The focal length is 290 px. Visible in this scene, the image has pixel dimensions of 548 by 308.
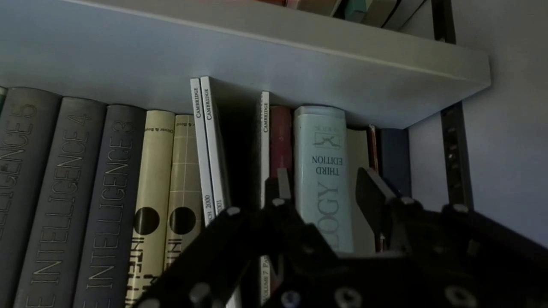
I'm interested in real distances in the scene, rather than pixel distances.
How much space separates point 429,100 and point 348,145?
0.237 feet

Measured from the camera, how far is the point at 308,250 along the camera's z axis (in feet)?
0.298

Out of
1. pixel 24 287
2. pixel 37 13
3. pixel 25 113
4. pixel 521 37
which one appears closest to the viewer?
pixel 37 13

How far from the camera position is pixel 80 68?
209 millimetres

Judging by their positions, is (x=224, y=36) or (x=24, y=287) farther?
(x=24, y=287)

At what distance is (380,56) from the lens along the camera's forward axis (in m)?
0.174

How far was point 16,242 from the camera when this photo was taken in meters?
0.227

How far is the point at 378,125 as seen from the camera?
26.5 cm

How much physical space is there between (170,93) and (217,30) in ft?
0.315

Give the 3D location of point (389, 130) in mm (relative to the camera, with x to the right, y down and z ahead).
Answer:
(110, -21, 269)

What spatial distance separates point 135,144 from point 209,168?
106mm

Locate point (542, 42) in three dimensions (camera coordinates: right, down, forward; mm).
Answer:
(154, -63, 165)

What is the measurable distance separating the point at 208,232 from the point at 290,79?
0.420ft

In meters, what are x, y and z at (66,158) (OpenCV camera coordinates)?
(-0.172, 0.004, 0.249)

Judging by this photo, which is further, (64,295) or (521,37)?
(64,295)

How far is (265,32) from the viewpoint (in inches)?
6.38

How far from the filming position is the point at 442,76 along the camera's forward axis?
182 millimetres

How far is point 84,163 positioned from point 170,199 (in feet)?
0.256

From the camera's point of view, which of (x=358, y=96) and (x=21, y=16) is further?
(x=358, y=96)

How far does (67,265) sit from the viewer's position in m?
0.233

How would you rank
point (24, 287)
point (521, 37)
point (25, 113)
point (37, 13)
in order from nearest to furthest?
point (37, 13), point (521, 37), point (24, 287), point (25, 113)

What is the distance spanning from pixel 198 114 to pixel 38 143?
0.150m

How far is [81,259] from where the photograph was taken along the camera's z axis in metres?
0.238
